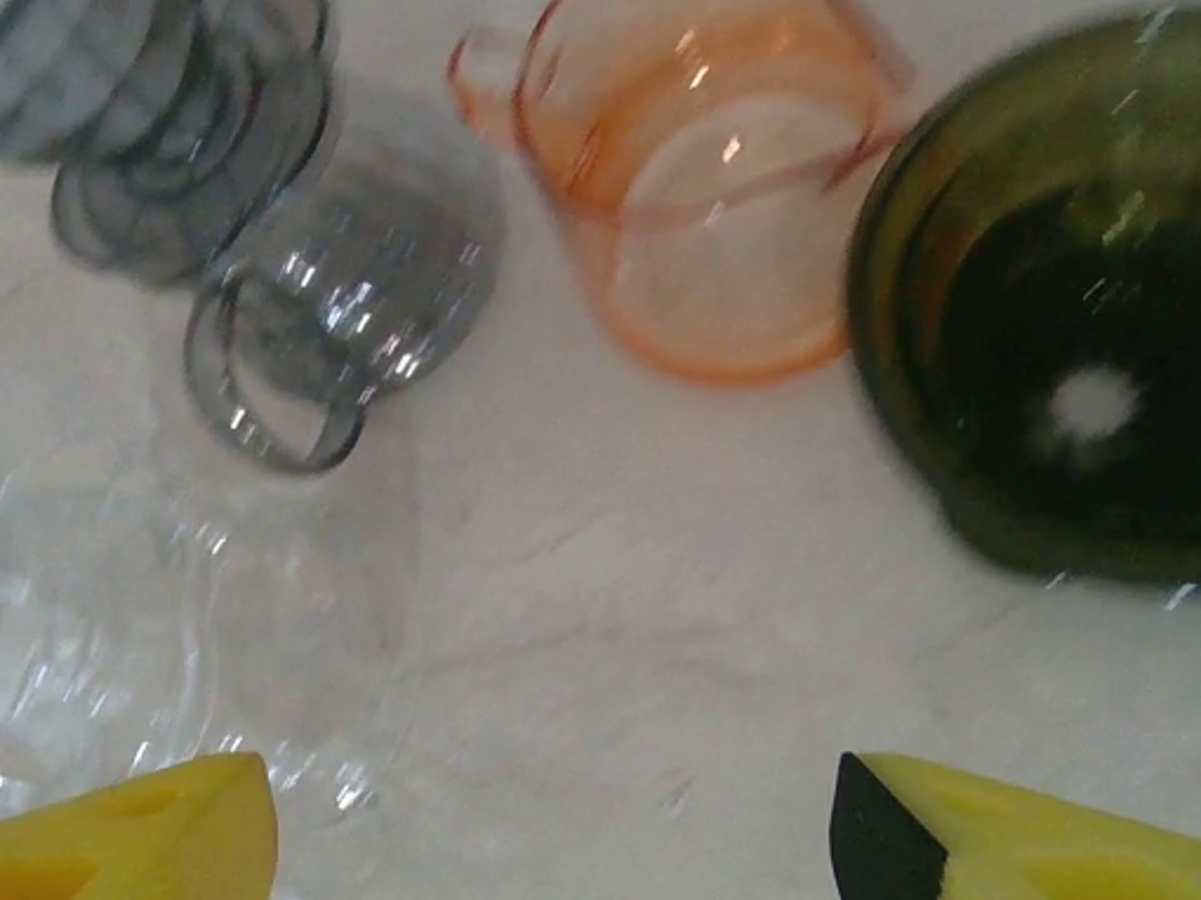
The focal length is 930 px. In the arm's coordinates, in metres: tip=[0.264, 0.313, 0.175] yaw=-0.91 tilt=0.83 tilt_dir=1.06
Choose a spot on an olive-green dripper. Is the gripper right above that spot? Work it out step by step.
Olive-green dripper: pixel (1077, 257)
Spot straight below the gripper: (808, 748)
Offset right in the image ~ 0.074 m
Offset up in the image ~ 0.105 m
Image right, in the arm's axes = (cos(yaw), sin(yaw)) = (cos(-0.91), sin(-0.91)) = (0.614, -0.790)
Image up, in the arm's axes = (-sin(yaw), cos(yaw)) = (0.790, 0.614)
Move = offset right * image right + offset up * image up = 0.074 * (0.614, -0.790) + 0.105 * (0.790, 0.614) = (0.128, 0.006) m
Goal = tip + move = (0.264, 0.313) + (0.128, 0.006) = (0.392, 0.319) m
Length of the move = sqrt(0.128**2 + 0.006**2) = 0.128 m
Lined up (within 0.02 m)? 0.128 >= 0.02, so no
